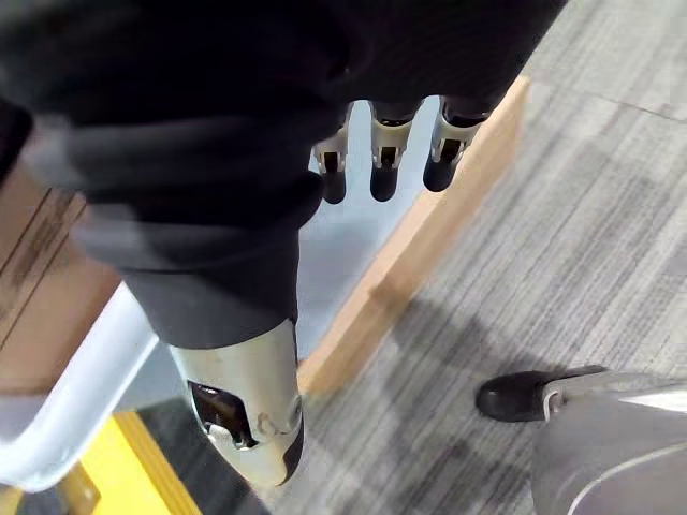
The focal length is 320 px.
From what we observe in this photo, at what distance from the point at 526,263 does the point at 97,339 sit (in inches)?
22.13

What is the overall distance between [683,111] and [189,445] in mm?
1068

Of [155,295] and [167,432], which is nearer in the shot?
[155,295]

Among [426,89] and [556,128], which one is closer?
[426,89]

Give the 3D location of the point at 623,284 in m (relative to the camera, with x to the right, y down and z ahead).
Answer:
(0.417, 0.020, 0.472)

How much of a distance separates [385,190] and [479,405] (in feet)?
1.489

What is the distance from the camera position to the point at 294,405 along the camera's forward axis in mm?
81

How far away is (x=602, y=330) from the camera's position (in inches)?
18.50

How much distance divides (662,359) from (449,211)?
1.147ft

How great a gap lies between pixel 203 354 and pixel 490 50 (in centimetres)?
7.5

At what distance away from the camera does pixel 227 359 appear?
0.063 meters

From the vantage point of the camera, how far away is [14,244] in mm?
119

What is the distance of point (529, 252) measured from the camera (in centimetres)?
52.4

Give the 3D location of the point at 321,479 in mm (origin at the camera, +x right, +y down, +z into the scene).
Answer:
(-24, 367, 575)

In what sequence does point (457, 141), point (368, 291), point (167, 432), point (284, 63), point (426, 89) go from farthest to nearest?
point (167, 432) → point (368, 291) → point (457, 141) → point (426, 89) → point (284, 63)

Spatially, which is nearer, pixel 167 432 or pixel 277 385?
pixel 277 385

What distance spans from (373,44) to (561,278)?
1.866ft

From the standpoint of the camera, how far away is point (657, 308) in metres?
0.453

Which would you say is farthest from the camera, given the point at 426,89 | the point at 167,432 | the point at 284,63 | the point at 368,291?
the point at 167,432

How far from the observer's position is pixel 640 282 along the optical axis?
0.465m

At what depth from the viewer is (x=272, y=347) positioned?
66 millimetres

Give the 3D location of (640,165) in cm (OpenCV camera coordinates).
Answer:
(46.3, -16.0, 49.2)

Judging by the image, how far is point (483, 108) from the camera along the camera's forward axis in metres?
0.093
